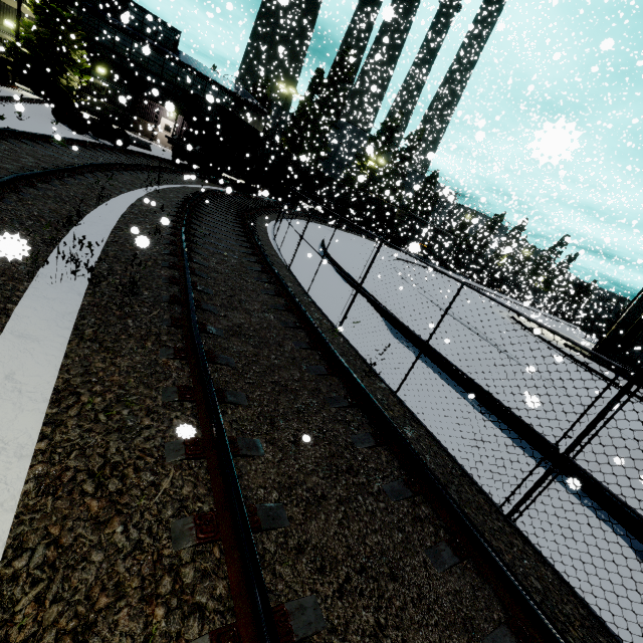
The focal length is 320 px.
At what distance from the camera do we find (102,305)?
13.3 ft

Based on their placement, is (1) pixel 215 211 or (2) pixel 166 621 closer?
(2) pixel 166 621

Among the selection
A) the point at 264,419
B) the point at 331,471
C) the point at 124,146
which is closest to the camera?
the point at 331,471

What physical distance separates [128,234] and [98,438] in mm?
5424

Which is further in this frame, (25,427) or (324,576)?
(25,427)

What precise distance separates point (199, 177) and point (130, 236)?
16123 millimetres

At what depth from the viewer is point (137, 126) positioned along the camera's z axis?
33.0 m

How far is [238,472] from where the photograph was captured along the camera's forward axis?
263 cm

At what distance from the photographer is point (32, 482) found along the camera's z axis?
81.4 inches

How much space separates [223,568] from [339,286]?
30.1ft

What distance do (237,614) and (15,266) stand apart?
462cm

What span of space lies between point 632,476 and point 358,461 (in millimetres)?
6559

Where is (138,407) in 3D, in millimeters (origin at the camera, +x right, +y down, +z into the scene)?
(-1608, 754, 2820)

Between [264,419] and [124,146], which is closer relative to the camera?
[264,419]

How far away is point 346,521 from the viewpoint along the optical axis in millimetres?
2658

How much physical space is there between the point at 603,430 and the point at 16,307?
11881 millimetres

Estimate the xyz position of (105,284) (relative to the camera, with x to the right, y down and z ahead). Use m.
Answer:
(-3.03, -0.52, 4.53)

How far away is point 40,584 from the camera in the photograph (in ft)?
5.46

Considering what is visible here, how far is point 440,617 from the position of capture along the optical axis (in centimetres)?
229

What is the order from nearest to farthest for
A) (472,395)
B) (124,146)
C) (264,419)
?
(264,419) → (472,395) → (124,146)

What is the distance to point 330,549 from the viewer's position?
94.3 inches

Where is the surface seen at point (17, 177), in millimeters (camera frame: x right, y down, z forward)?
(-5712, -2710, 6043)

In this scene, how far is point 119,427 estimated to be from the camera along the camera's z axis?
8.51 ft
